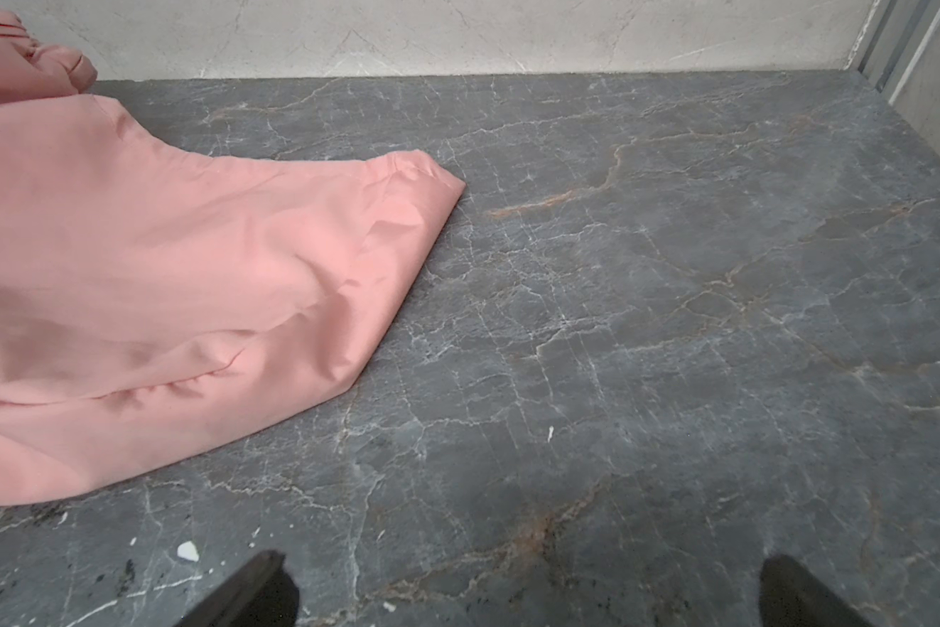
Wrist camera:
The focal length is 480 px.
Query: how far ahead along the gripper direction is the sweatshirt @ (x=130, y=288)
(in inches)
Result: Approximately 5.7 inches
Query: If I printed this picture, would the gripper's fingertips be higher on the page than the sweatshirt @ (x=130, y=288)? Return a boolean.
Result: False
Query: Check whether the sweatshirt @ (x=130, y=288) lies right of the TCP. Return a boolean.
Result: False
